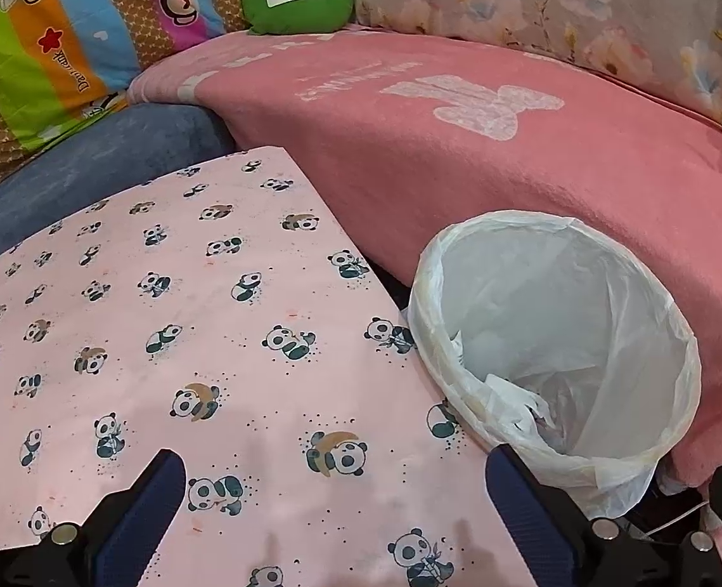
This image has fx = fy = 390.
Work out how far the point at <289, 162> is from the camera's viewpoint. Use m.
~0.466 m
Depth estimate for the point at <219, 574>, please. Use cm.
~15.6 cm
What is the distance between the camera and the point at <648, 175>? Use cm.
~37.2 cm
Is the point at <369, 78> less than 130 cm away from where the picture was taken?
yes
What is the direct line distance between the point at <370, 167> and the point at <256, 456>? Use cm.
~39.7 cm
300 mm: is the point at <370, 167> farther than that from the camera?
yes
